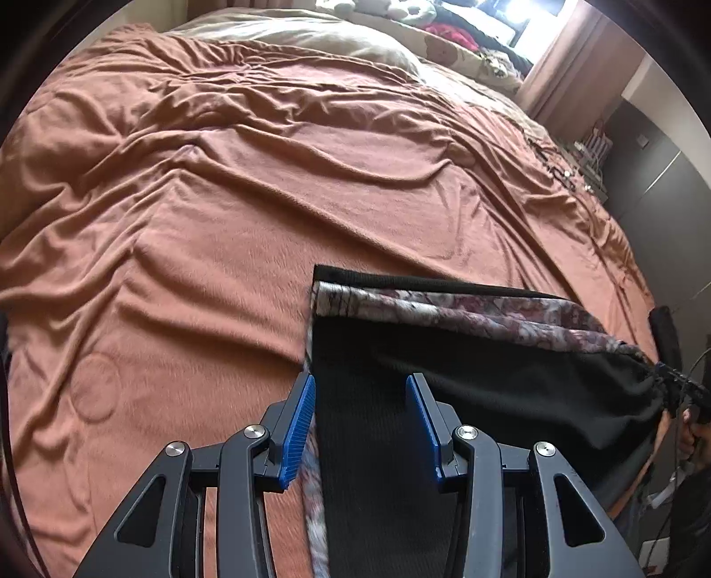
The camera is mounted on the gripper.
How far apart are the brown bedspread at (222, 222) and the pants at (488, 391) in real space, point to point (cm)?
25.6 cm
If you measured straight from pixel (229, 380) to pixel (534, 362) with a ruler, what would you get (cm)?
24.3 cm
Depth estimate for the pants at (488, 391), please. I need it in cm.
17.8 cm
Next, the distance between pixel (503, 145) and pixel (348, 514). I need it in cm.
68.2 cm
Along the viewing direction, how far away is pixel (391, 356) (cm)?
17.3 cm
How far away from the viewer does the brown bedspread at (222, 222) sit (cm)?
20.7 cm
I'd like to know which is nearer the camera: pixel (335, 414) or pixel (534, 362).
pixel (335, 414)
Give me the range from the camera to pixel (348, 514). I need it in cm.
12.7 cm
